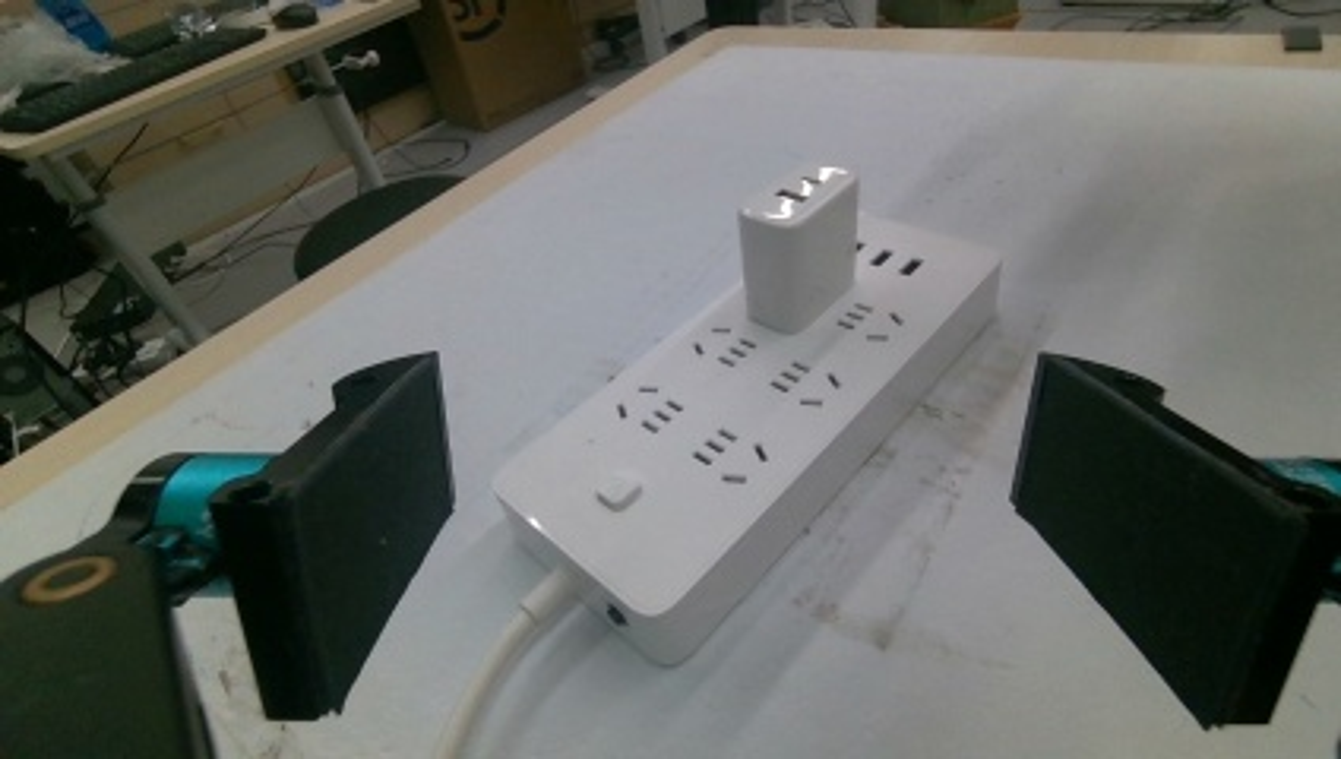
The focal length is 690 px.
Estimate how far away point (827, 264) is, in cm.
26.4
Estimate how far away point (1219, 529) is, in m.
0.07
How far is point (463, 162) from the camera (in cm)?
277.7
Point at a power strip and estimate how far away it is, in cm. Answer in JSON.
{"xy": [662, 494], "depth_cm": 21.7}
